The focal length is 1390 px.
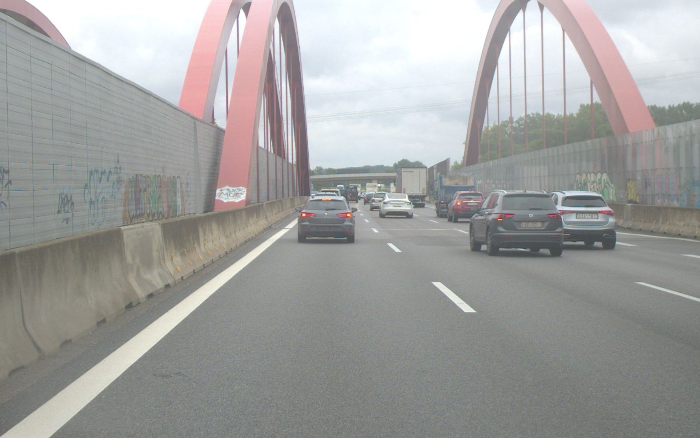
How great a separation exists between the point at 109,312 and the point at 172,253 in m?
6.41

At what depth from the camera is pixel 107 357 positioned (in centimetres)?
1277

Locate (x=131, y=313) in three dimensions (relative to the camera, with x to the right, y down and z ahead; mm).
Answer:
(-2619, 1120, 16643)

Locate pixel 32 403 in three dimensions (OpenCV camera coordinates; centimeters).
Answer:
(-227, 131, 995)

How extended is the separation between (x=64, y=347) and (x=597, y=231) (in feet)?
85.5

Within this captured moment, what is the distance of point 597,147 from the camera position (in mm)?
75648

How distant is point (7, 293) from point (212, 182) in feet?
153

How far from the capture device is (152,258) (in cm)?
1960

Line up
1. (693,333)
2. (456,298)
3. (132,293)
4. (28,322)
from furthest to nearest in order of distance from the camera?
(456,298) > (132,293) > (693,333) > (28,322)

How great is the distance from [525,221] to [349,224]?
862 centimetres

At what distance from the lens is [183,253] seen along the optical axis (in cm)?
2324

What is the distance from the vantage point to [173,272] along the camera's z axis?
2139 cm

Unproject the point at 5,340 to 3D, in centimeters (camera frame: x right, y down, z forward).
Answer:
(-279, 97, 1124)

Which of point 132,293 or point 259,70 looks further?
point 259,70

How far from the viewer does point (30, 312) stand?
12.3 m

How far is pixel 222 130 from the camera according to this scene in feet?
211

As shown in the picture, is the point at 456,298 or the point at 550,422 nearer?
the point at 550,422

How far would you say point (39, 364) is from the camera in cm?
1186

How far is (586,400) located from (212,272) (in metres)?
16.3

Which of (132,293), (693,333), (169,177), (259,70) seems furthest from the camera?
(259,70)

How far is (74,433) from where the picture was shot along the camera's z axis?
8.84m

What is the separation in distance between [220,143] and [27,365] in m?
52.1

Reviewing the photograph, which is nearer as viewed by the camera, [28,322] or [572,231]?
[28,322]
